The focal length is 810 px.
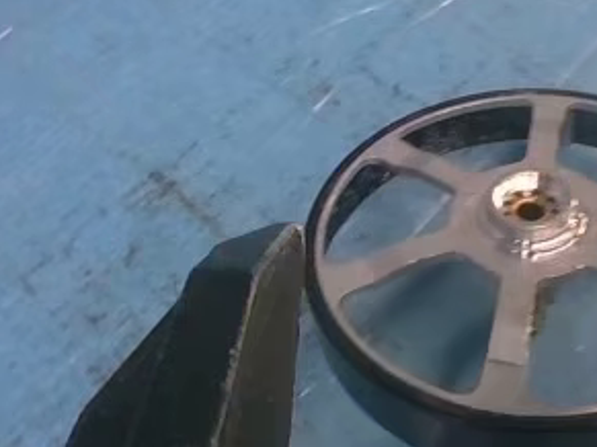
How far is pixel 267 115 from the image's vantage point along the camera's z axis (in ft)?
0.641

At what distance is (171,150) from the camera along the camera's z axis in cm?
19.4

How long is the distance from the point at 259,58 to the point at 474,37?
5.4cm

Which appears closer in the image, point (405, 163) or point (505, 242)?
point (505, 242)

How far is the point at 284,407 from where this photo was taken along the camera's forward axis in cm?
8.7

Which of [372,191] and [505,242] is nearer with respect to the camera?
[505,242]

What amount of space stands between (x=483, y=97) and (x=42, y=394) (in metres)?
0.109

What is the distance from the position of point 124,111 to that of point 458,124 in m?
0.086

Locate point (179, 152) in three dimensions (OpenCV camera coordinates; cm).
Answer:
(-2.8, -1.7, 19.4)

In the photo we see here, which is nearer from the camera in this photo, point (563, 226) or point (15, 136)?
point (563, 226)

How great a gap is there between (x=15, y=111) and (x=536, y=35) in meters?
0.131

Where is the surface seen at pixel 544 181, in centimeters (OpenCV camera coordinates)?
(4.1, -0.7, 13.3)

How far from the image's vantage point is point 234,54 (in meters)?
0.207

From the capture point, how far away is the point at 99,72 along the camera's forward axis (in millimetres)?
210

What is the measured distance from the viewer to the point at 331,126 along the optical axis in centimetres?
19.1

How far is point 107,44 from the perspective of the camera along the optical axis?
21.5 cm

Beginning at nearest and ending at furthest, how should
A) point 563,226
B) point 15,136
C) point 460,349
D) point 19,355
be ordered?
point 563,226 < point 460,349 < point 19,355 < point 15,136

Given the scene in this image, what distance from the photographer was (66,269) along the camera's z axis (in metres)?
0.182

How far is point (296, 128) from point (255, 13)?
40mm

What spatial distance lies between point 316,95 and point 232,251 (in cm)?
11.1

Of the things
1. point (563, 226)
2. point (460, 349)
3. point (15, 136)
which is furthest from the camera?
point (15, 136)

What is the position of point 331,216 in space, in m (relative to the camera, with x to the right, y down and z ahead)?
(0.006, -0.002, 0.154)

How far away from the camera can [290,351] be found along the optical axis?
0.092m
